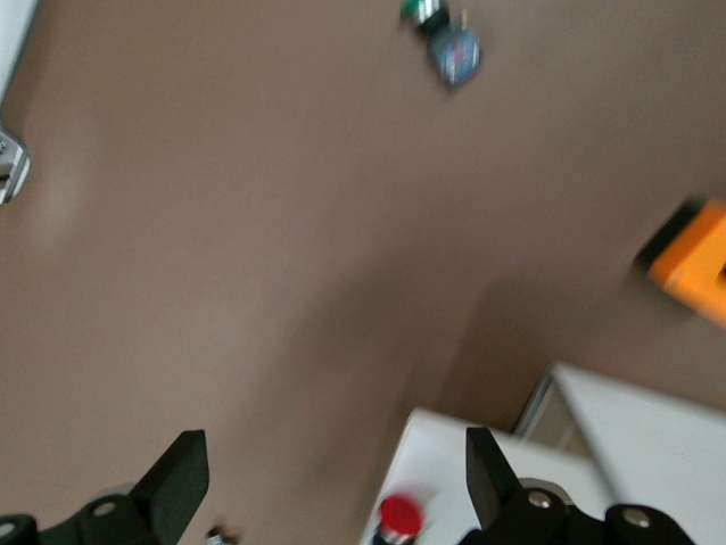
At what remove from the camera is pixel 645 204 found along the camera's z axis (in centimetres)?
41.8

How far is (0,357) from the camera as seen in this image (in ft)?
1.949

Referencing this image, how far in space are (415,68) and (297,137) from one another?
129mm

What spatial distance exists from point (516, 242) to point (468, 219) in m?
0.055

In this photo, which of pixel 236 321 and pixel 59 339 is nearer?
pixel 236 321

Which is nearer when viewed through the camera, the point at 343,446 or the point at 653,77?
the point at 653,77

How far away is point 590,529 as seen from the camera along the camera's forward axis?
0.325 ft

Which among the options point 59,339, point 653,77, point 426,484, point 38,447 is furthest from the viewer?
point 38,447

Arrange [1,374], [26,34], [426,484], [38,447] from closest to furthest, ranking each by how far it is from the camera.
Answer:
[426,484]
[26,34]
[1,374]
[38,447]

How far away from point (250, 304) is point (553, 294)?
0.336m

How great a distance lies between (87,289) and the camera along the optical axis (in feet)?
1.756

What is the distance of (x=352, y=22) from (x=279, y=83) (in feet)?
0.286

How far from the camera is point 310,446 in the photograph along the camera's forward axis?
1.903ft

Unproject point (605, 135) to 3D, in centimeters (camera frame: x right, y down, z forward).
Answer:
(22.3, -12.5, 40.0)

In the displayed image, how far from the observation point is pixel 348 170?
17.42 inches

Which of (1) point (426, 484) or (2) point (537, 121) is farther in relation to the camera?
(2) point (537, 121)

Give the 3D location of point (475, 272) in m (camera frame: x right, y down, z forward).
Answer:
(0.119, 0.000, 0.466)

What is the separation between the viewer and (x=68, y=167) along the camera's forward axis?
480mm

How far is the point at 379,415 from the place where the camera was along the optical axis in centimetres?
54.9

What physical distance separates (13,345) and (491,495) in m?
0.683

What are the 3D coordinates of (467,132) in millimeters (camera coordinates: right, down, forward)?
(98, -132, 415)

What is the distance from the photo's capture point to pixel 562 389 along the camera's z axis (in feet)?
1.436

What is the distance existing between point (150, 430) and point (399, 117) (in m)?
0.526
